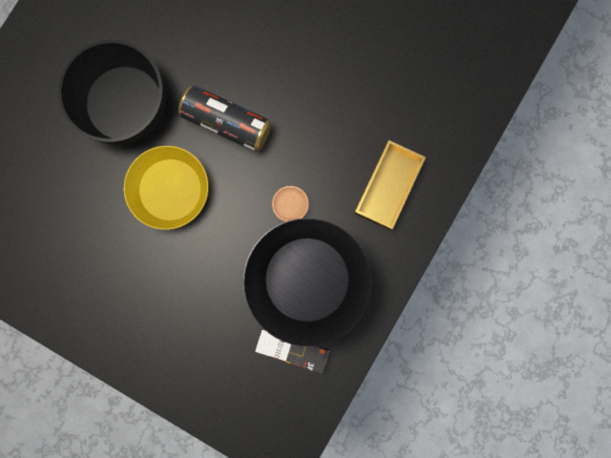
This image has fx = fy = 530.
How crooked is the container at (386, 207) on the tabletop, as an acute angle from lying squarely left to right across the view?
65 deg.
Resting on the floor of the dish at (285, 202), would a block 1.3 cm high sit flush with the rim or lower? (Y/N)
N.
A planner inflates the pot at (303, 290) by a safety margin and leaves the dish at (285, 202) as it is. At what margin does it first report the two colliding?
2.3 cm.
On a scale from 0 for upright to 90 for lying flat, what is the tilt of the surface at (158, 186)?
90 deg.
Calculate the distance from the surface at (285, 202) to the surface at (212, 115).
17.1 cm.
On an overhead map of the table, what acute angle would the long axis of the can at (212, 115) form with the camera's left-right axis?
25 deg.
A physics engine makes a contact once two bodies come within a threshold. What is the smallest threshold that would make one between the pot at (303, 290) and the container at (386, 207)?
5.1 cm.
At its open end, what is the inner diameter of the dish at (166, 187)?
12.5 cm.
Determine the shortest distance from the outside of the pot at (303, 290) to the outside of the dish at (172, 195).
11.5 cm.
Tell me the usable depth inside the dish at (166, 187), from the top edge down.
2.4 cm.
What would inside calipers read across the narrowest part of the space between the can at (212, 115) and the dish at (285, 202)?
6.7 cm.
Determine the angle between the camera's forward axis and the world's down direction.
4 deg.
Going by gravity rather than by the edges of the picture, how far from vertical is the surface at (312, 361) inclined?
90 deg.
